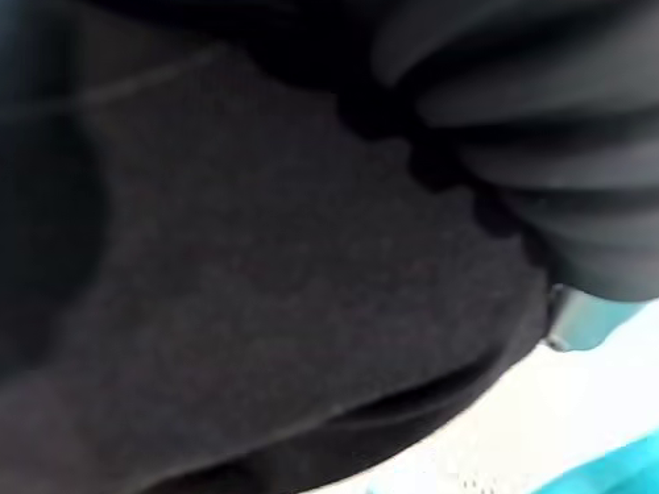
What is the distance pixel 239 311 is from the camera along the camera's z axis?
6.5cm

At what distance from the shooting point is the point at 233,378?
0.066 meters

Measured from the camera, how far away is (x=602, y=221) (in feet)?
0.206

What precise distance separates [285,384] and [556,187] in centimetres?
5.5

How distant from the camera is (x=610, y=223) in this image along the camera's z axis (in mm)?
63

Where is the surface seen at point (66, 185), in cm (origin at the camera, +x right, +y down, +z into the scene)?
(-3.6, -0.8, 5.9)

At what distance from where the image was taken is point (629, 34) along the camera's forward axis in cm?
4.6

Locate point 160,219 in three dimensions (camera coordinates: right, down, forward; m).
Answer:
(-0.025, -0.004, 0.063)

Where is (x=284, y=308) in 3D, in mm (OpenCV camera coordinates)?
(-7, 10, 65)

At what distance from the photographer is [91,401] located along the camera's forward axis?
0.064m

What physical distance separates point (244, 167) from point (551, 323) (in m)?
0.071

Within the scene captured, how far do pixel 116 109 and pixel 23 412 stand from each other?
4.7cm

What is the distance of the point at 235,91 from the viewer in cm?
6.2

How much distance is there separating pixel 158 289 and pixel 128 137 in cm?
2.2

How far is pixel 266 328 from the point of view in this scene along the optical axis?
0.213 ft

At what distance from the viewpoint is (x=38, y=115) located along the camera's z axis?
58mm

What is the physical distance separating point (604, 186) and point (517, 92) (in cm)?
2.1
